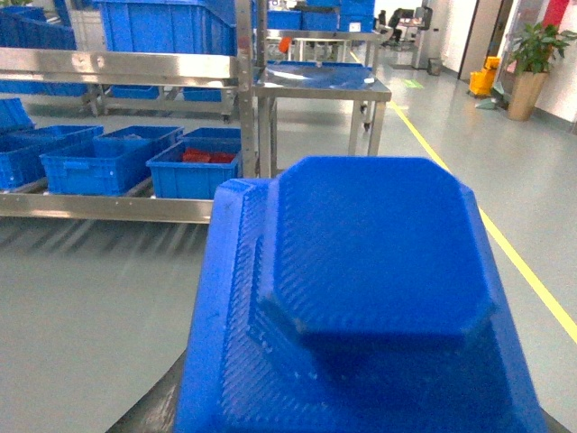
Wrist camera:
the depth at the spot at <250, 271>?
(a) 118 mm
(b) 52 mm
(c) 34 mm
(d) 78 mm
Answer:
(d) 78 mm
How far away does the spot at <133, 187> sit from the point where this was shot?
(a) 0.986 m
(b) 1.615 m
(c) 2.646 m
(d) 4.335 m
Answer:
(b) 1.615 m
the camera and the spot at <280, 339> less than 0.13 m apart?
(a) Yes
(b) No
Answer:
(a) Yes
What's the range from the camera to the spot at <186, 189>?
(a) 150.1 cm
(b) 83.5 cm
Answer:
(a) 150.1 cm
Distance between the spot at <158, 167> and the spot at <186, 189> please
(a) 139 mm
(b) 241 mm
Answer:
(a) 139 mm
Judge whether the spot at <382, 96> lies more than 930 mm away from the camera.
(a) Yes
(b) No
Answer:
(a) Yes
